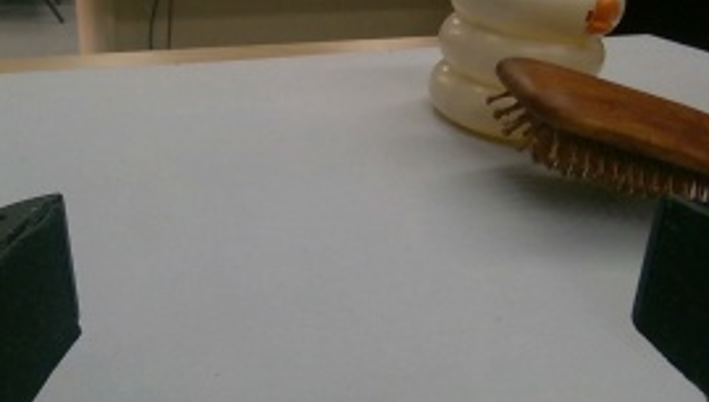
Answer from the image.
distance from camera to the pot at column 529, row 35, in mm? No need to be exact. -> 344
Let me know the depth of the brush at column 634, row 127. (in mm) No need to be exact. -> 268
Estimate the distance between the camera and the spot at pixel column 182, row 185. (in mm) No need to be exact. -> 275
